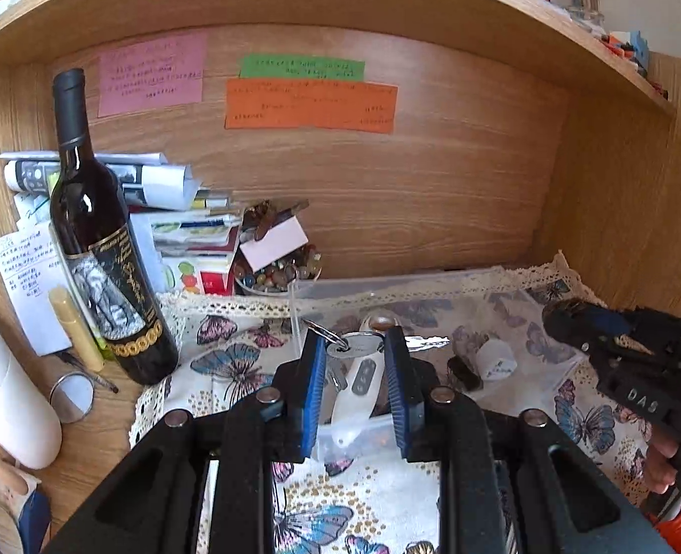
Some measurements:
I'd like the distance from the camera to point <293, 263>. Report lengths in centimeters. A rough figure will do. 36 cm
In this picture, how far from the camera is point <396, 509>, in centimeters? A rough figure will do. 18 cm
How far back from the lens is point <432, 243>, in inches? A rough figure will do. 18 in
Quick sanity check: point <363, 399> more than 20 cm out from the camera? yes
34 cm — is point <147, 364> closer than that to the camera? yes
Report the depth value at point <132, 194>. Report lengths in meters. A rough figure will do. 0.22 m
